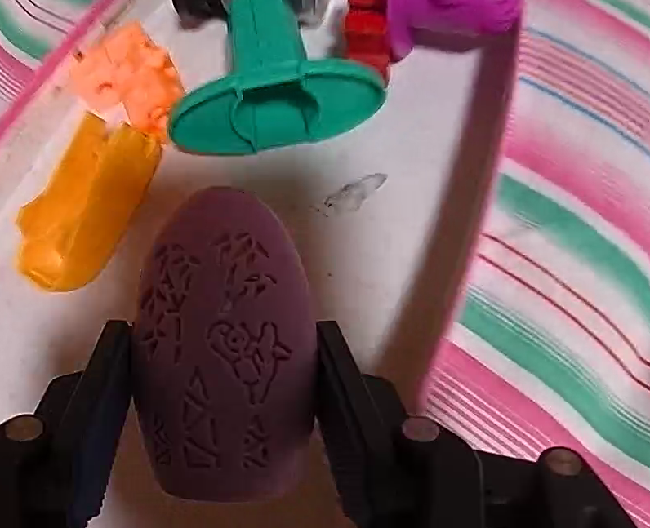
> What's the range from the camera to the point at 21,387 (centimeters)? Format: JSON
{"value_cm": 15.5}
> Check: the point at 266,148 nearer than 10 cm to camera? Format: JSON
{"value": false}
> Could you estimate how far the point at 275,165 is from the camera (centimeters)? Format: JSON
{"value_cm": 17.9}
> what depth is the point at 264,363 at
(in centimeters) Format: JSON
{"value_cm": 9.8}
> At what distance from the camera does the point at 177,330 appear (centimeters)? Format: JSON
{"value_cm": 9.8}
